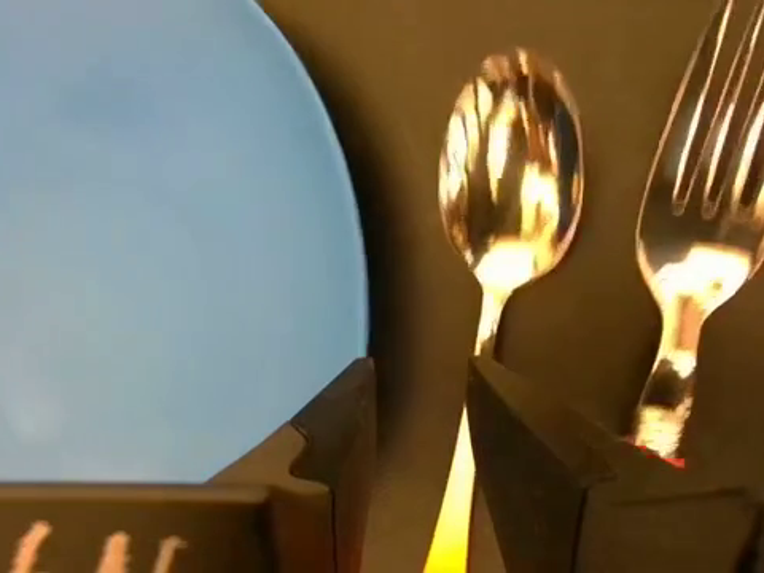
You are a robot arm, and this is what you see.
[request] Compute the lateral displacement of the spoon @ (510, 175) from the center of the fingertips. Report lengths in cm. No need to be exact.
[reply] right 3
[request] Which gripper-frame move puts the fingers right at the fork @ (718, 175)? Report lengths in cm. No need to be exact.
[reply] right 7 / up 4 / forward 2
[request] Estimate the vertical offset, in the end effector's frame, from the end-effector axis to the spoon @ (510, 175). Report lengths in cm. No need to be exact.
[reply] up 4
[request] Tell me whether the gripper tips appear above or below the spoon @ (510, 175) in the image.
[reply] below
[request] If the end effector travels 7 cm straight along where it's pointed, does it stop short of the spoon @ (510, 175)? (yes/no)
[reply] no
